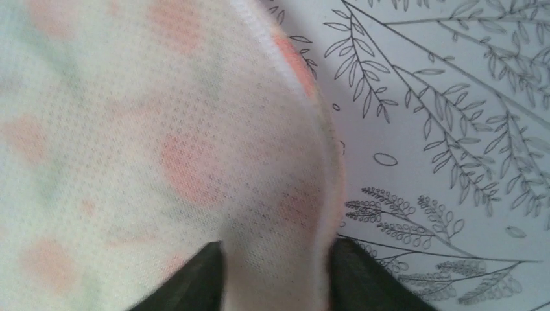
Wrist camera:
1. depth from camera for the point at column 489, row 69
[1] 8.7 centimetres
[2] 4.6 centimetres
[1]
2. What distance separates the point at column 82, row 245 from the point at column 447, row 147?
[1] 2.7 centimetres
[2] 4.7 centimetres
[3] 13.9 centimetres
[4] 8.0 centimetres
[3]
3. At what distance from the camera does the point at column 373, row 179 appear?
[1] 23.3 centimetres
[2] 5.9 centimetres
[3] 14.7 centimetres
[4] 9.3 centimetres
[4]
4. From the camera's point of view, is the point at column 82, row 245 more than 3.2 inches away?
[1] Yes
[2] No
[1]
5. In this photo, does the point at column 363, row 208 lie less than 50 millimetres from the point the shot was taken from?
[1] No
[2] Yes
[1]
